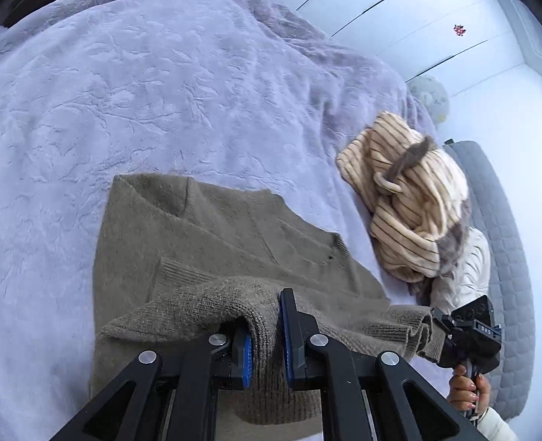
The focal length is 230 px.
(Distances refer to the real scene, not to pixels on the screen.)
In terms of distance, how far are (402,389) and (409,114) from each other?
0.702 m

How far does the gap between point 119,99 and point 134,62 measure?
0.079 m

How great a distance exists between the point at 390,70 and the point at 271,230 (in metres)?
0.621

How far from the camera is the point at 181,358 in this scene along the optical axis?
2.53 inches

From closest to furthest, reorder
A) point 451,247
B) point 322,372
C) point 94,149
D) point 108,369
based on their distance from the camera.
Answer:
point 322,372
point 108,369
point 94,149
point 451,247

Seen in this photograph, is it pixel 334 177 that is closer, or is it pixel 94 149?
pixel 94 149

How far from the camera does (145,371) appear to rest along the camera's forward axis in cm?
5.2

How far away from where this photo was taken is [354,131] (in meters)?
0.418

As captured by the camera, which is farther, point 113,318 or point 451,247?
point 451,247

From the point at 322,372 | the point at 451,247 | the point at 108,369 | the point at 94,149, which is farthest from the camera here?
the point at 451,247

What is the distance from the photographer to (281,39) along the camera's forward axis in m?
0.437

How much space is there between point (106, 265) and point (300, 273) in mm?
202

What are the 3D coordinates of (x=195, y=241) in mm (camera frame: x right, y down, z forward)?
(-66, 18, 192)

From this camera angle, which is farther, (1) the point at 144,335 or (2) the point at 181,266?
(2) the point at 181,266

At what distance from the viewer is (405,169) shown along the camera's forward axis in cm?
35.2

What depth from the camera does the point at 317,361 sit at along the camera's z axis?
0.066 meters

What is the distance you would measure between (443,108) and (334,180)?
1613mm

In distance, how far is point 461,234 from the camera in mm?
328

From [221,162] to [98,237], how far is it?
0.149m

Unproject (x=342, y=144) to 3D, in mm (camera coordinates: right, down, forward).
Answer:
(140, -151, 416)

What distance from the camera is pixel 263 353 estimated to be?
0.267ft

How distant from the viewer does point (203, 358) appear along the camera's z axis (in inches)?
2.44

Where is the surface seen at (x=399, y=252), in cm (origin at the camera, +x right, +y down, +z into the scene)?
(23.4, 5.6, 36.7)
